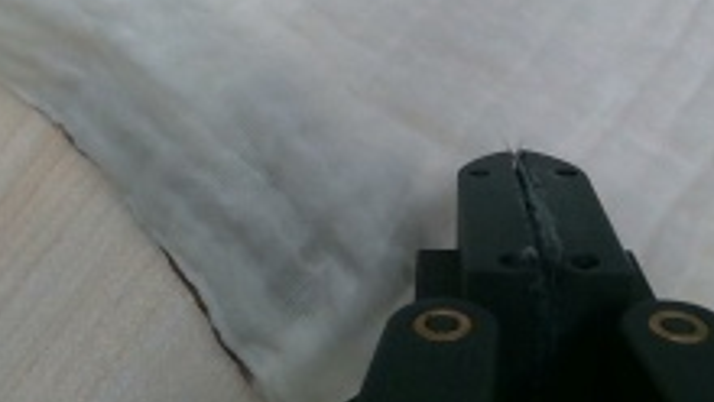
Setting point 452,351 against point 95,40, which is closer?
point 452,351

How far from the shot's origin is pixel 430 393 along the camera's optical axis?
0.062 m

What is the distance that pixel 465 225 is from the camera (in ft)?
0.275

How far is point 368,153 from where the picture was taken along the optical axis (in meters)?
0.121

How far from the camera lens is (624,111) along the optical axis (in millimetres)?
118

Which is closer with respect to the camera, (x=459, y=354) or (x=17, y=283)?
(x=459, y=354)

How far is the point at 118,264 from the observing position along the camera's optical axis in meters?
0.119

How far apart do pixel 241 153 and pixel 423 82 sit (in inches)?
1.33

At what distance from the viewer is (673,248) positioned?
11.0cm

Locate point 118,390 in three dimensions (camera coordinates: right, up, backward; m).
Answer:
(-0.035, -0.028, -0.113)

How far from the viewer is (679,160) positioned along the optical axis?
0.115m

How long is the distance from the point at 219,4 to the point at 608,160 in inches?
3.00

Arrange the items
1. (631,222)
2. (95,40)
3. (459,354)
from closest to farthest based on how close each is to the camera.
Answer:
(459,354)
(631,222)
(95,40)

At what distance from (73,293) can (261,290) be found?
3.0 cm

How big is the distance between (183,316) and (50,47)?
0.057 m

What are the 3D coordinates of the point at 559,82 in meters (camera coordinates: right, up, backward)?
(0.036, 0.021, -0.122)

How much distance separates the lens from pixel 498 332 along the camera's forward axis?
70mm

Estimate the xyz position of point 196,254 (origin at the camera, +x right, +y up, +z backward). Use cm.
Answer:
(-2.5, -0.8, -11.8)

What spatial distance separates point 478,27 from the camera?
4.98 inches

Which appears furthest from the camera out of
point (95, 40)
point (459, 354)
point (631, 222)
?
point (95, 40)

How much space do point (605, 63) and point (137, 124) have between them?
8.3 cm

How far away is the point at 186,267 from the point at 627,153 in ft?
0.248
